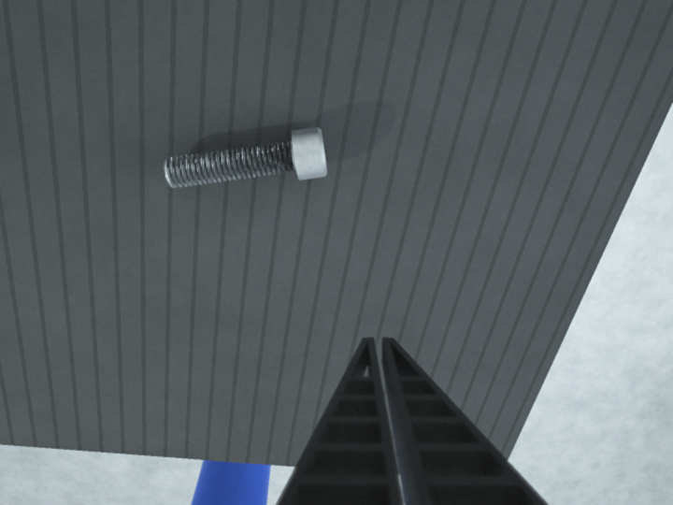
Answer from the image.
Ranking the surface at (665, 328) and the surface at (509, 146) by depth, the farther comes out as the surface at (665, 328).
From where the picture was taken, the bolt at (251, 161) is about 20.9 cm away.
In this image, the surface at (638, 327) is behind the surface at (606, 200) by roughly 101.3 cm.
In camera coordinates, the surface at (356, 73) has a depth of 21.1 cm.
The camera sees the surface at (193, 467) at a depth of 138.9 cm.
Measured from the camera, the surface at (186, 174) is 20.9 cm away.
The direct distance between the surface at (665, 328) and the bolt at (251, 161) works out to 150.5 cm.
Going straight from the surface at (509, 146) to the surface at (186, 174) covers 17.2 cm.
